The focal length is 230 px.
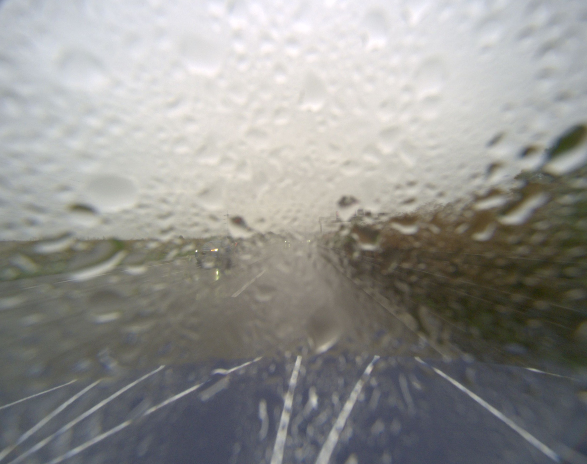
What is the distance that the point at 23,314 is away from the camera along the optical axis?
19.0 ft

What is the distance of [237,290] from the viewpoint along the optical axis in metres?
7.58

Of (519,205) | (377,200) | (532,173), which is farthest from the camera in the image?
(377,200)

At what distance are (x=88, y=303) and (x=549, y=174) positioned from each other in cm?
3943

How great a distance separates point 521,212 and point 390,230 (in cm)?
560

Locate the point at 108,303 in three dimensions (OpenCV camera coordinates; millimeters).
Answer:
(-5177, 2015, 6485)

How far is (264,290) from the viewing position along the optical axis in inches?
297

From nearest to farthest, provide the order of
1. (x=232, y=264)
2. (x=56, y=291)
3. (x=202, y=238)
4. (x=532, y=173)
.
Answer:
(x=56, y=291), (x=232, y=264), (x=532, y=173), (x=202, y=238)

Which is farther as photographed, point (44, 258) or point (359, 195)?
point (359, 195)

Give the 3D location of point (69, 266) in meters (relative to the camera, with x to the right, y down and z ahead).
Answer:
(-15.61, 2.46, 16.37)

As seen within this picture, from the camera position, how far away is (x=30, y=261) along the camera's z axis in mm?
15166

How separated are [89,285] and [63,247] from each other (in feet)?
49.3

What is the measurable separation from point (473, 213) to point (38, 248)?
26.8m

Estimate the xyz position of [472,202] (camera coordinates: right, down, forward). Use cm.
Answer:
(396, -65, 498)

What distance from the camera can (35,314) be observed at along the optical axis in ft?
18.7

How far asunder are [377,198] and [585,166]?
126 ft

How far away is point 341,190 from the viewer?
5927cm

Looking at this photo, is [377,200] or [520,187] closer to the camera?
[520,187]

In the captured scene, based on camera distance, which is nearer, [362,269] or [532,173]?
[362,269]

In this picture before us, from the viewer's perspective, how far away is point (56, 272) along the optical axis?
553 inches

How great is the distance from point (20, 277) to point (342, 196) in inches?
2189

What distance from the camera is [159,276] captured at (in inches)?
456

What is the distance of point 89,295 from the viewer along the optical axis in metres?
7.64
